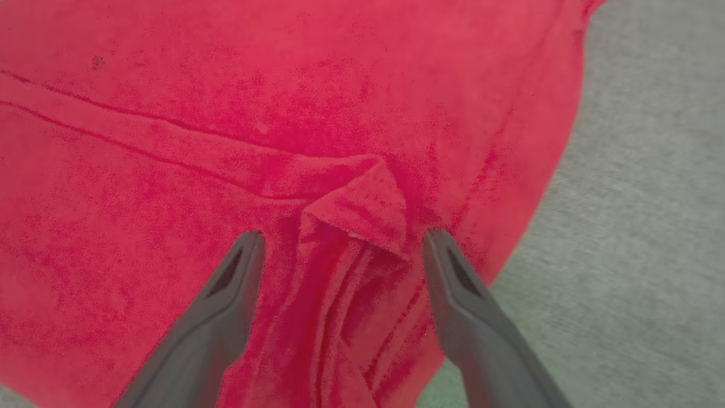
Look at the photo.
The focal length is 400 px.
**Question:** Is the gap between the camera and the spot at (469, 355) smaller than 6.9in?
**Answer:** yes

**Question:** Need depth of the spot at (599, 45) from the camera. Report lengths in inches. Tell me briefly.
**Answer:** The camera is separated from the spot at (599, 45) by 6.2in.

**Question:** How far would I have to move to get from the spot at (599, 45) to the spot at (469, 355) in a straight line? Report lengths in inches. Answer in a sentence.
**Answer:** The distance separating the spot at (599, 45) and the spot at (469, 355) is roughly 5.6in.

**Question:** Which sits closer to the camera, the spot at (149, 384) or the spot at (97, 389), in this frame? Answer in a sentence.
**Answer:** From the camera's viewpoint, the closer of the spot at (149, 384) and the spot at (97, 389) is the spot at (149, 384).

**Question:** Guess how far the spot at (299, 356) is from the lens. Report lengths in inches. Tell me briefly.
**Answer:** The spot at (299, 356) sits 4.5in from the camera.

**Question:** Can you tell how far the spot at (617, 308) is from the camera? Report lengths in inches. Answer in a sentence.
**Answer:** The range from the camera to the spot at (617, 308) is 5.2in.

